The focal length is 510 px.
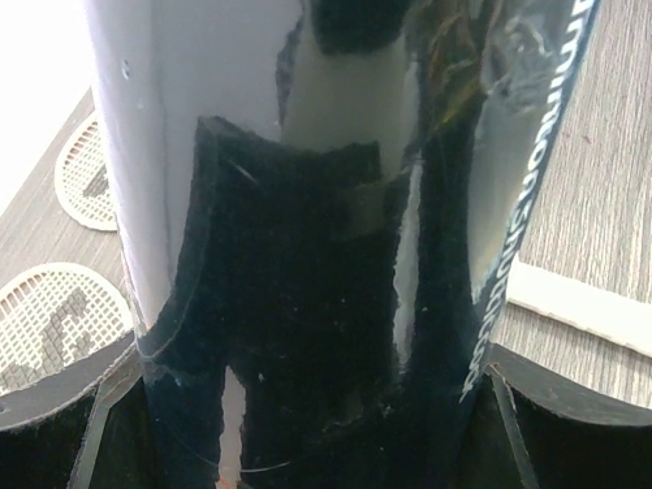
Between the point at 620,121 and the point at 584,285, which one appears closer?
the point at 584,285

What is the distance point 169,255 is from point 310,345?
0.022 m

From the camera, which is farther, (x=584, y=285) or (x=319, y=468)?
(x=584, y=285)

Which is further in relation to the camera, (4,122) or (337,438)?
(4,122)

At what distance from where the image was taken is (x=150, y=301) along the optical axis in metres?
0.074

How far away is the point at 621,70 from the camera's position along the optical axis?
39.8 centimetres

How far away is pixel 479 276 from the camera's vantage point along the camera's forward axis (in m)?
0.069

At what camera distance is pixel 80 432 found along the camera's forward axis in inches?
2.90

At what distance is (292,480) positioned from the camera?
0.079 m

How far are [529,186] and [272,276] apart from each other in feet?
0.115

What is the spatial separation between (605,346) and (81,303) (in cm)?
43.6

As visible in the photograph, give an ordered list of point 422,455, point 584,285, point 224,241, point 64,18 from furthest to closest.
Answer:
point 64,18
point 584,285
point 422,455
point 224,241

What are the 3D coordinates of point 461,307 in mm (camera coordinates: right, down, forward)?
(18, 9, 70)

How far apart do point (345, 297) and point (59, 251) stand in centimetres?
55.5

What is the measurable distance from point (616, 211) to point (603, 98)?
0.104 meters

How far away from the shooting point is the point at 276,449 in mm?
76

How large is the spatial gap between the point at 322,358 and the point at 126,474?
51 mm

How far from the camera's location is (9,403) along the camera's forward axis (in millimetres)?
78

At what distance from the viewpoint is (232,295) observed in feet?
0.210

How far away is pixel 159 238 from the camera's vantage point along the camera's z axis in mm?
65

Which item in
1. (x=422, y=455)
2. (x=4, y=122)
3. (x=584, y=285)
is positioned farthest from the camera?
(x=4, y=122)

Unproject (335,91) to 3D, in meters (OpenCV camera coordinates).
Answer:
(0.001, -0.015, 0.051)

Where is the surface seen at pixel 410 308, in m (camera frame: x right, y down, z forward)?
(0.011, 0.008, 0.065)
